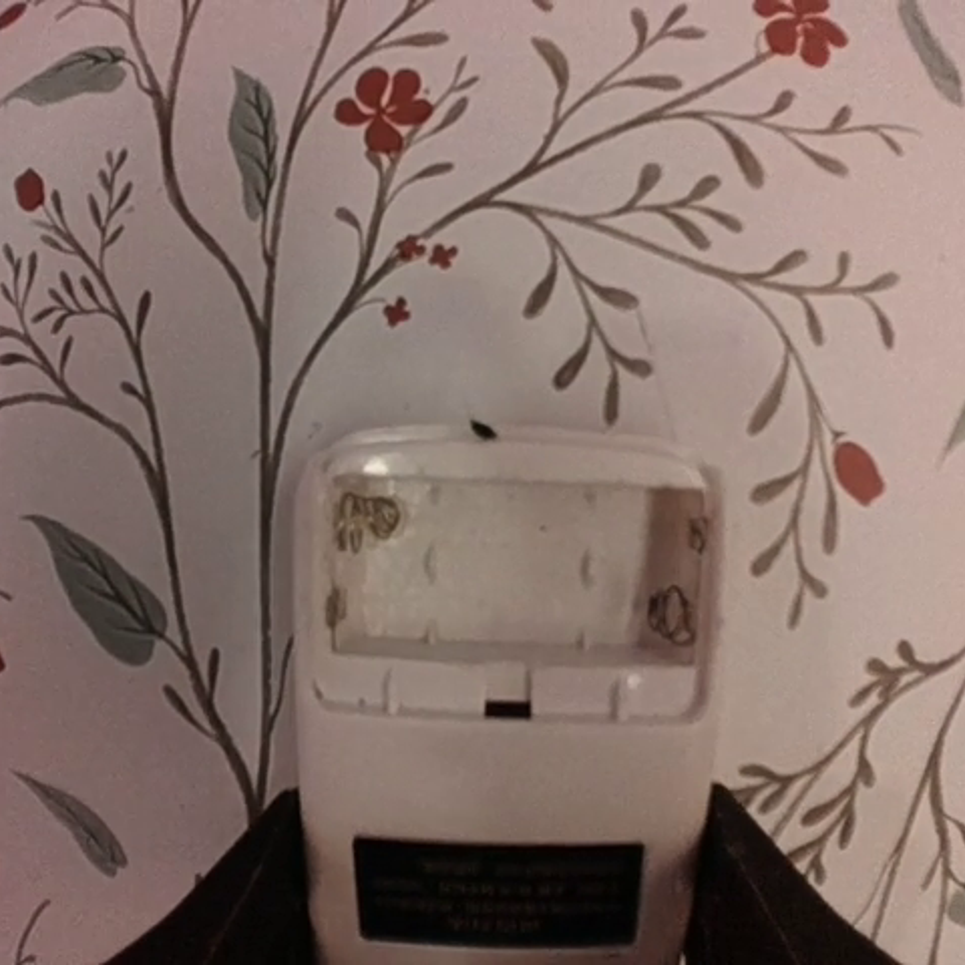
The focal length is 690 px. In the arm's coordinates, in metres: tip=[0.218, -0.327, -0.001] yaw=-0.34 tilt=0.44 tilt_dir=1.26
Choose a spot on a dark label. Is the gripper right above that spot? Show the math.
Dark label: pixel (481, 895)
Spot straight below the gripper: (497, 821)
Offset right in the picture ≈ -0.002 m
Offset up in the picture ≈ 0.002 m
Picture right, in the arm's axes = (cos(yaw), sin(yaw)) = (cos(-0.34), sin(-0.34)) = (0.943, -0.333)
Picture up, in the arm's axes = (-sin(yaw), cos(yaw)) = (0.333, 0.943)
Move = offset right × picture right + offset up × picture up = -0.002 × (0.943, -0.333) + 0.002 × (0.333, 0.943) = (-0.001, 0.003) m
Target = tip + move = (0.218, -0.327) + (-0.001, 0.003) = (0.217, -0.324) m
Length of the move = √((-0.001)² + 0.003²) = 0.003 m
Lined up (within 0.02 m)? 0.003 < 0.02, so yes
